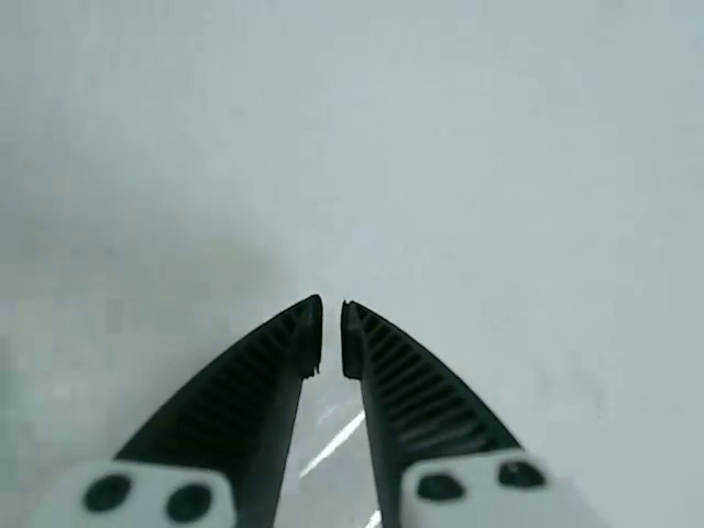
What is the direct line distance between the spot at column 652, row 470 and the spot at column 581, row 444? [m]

0.046

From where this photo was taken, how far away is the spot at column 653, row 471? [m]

0.228

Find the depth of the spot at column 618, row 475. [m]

0.220

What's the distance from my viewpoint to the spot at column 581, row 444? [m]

0.213

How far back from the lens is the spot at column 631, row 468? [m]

0.223

